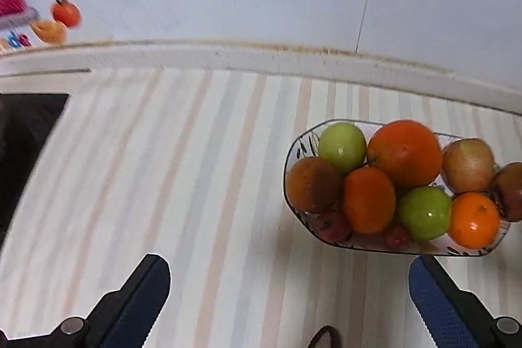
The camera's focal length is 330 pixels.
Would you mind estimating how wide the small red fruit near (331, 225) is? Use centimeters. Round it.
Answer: About 3 cm.
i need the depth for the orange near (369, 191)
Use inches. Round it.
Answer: About 11 in.
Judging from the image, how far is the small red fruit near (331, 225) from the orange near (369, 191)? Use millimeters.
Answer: About 46 mm.
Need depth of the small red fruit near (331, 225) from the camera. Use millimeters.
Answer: About 286 mm.
